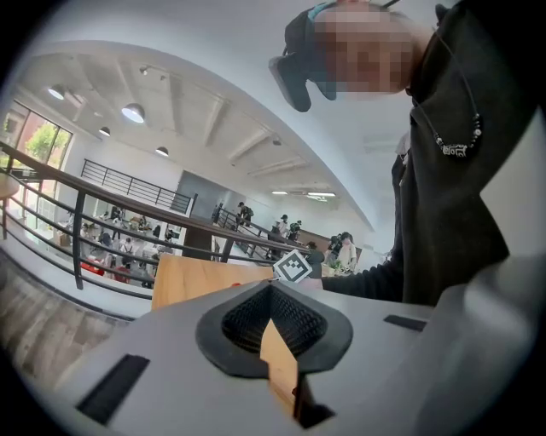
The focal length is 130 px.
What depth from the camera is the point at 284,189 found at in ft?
19.302

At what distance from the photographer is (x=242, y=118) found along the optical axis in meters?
2.963

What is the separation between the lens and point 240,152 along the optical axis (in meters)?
4.362

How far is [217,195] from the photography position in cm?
586.7

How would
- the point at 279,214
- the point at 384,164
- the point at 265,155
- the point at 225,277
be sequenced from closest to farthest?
the point at 225,277, the point at 384,164, the point at 265,155, the point at 279,214

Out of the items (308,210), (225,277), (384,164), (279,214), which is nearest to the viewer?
(225,277)

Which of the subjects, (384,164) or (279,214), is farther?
(279,214)

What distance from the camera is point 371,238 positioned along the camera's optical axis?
3510mm

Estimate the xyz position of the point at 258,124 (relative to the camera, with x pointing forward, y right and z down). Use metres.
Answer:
(2.994, -0.353, -2.519)

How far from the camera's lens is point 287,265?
0.900 feet

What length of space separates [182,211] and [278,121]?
5.519m

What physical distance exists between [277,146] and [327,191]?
7.755 feet

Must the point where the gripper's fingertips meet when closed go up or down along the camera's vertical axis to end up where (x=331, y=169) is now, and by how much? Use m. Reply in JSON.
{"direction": "up", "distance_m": 0.685}

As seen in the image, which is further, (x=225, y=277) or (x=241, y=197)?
(x=241, y=197)

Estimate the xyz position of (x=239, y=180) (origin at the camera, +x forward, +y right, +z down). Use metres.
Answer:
(6.043, -1.557, -1.839)

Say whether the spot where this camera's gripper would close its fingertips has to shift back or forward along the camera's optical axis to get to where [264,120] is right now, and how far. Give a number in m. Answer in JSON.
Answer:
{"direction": "forward", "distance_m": 0.921}

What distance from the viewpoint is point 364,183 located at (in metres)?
2.314

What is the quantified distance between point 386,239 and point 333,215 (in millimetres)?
2082

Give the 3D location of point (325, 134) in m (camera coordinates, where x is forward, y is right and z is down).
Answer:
(1.385, 0.682, -1.069)

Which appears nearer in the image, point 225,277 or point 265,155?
point 225,277

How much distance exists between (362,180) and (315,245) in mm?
3527

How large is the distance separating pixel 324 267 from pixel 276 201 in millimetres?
5574

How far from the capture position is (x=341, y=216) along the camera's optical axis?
14.812 ft

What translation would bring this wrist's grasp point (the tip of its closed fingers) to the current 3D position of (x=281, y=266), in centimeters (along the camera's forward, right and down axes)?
(16.4, 1.5, 5.2)

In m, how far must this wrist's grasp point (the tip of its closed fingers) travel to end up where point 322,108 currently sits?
2.024

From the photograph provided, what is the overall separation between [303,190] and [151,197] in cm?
623.4

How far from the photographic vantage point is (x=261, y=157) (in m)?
4.542
